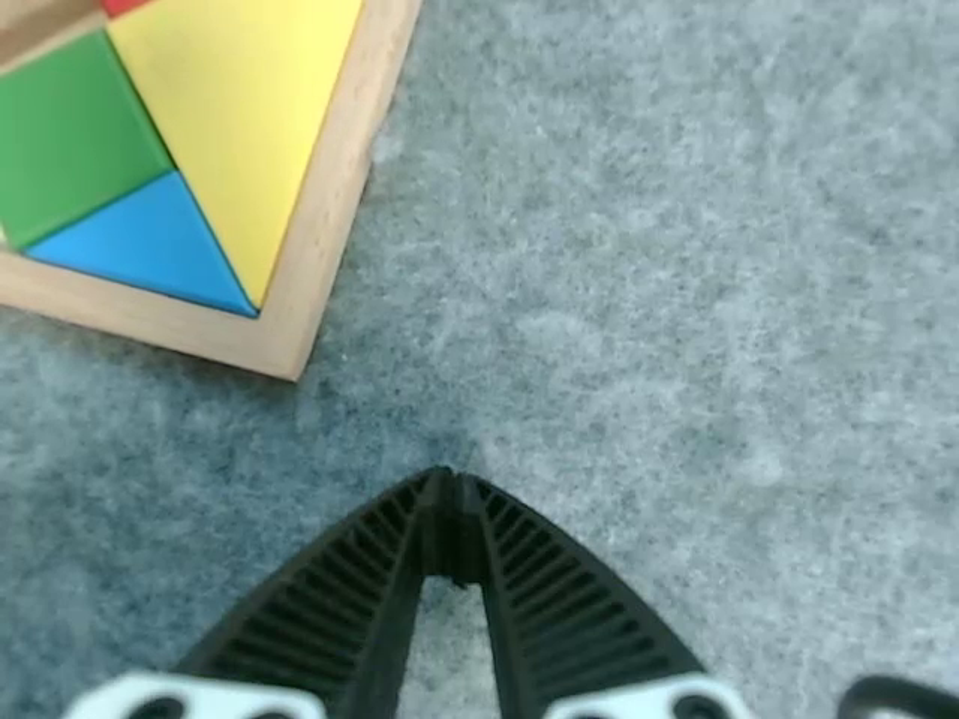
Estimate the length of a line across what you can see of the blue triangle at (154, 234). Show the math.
True size ≈ 2.3 cm
Edges: (140, 287), (171, 173)
Size in the image = sqrt((171 - 140)^2 + (287 - 173)^2) = 118 px
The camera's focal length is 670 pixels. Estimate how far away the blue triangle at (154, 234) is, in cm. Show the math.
Distance from the camera = focal length * true size / size in the image = 670 * 2.3 / 118 = 13.1 cm
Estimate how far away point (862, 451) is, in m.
0.133
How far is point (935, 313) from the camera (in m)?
0.138
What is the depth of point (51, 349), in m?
0.132
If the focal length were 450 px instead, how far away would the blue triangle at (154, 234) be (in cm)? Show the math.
Distance from the camera = focal length * true size / size in the image = 450 * 2.3 / 118 = 8.8 cm
